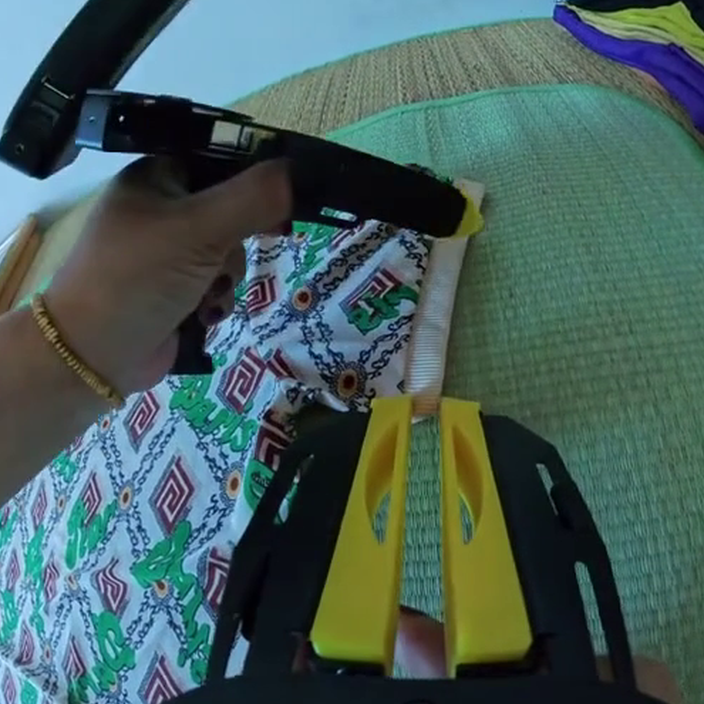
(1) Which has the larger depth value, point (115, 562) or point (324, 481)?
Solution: Point (115, 562)
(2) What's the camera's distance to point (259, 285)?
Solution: 33 cm
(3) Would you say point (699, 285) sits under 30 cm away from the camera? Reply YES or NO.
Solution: YES
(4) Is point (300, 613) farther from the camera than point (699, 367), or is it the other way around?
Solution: Point (699, 367)
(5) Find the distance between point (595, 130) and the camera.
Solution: 29 cm
